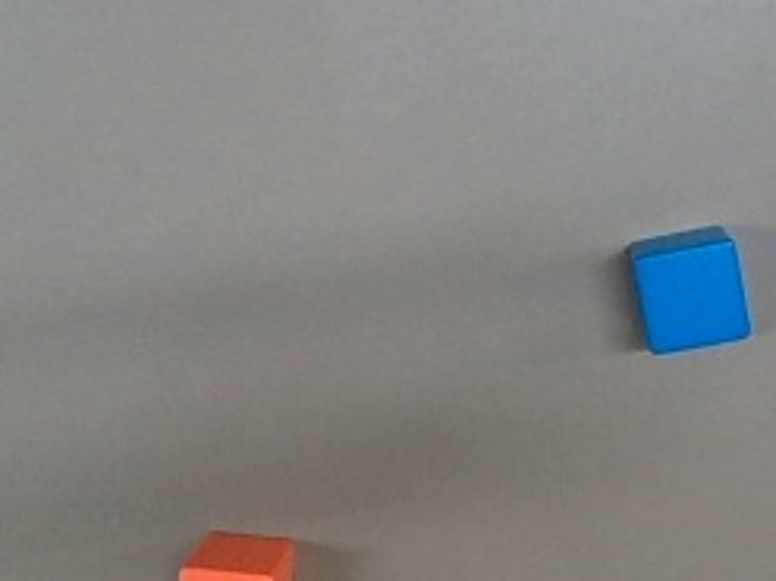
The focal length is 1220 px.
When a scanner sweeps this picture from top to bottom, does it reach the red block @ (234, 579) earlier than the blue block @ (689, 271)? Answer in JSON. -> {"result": "no"}
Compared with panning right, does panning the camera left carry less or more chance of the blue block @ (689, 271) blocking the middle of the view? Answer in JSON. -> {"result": "less"}
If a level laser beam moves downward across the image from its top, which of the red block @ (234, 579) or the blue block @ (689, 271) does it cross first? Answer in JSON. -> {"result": "the blue block"}
